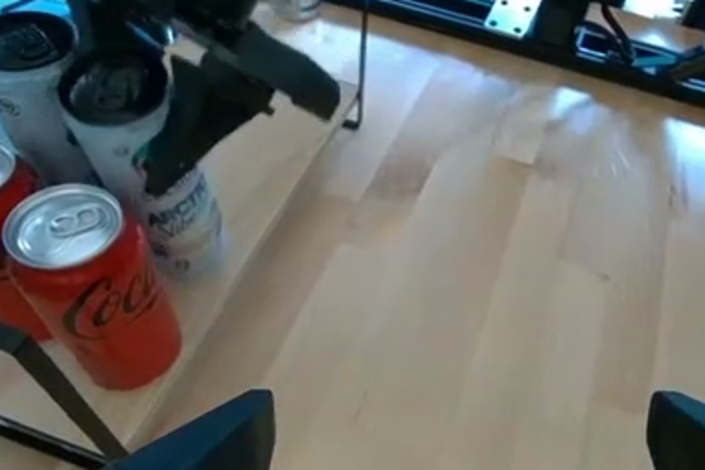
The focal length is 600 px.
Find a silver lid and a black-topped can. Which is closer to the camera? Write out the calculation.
Silver lid: pixel (61, 229), depth ≈ 28.9 cm
Black-topped can: pixel (21, 43), depth ≈ 31.8 cm
Comparison: 28.9 < 31.8
Closer to the camera: silver lid
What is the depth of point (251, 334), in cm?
45.8
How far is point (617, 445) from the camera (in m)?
0.43
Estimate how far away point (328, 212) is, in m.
0.54
